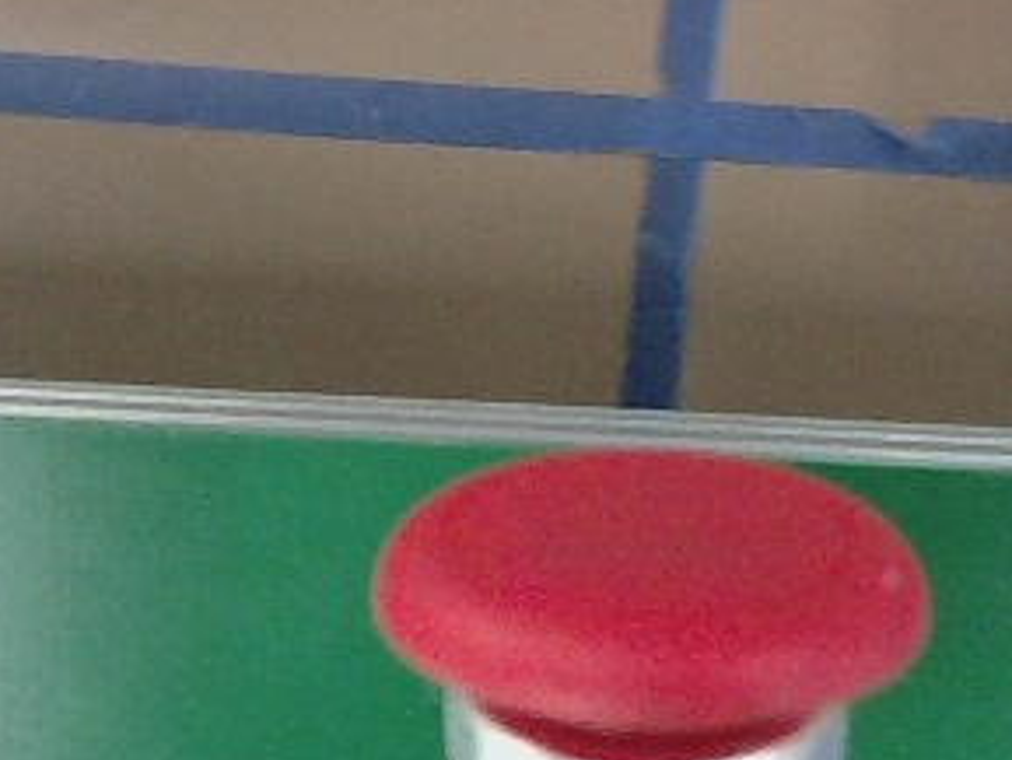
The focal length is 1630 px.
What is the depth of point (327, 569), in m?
0.215
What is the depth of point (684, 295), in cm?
27.8
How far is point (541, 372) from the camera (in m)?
0.280
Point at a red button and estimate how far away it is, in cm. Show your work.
Location: (649, 611)
Edges: (376, 609), (926, 609)
Size in the image = 926 - 376 = 550 px
Actual size ≈ 4.6 cm
Distance = focal length * actual size / size in the image = 1630 * 4.6 / 550 = 13.6 cm
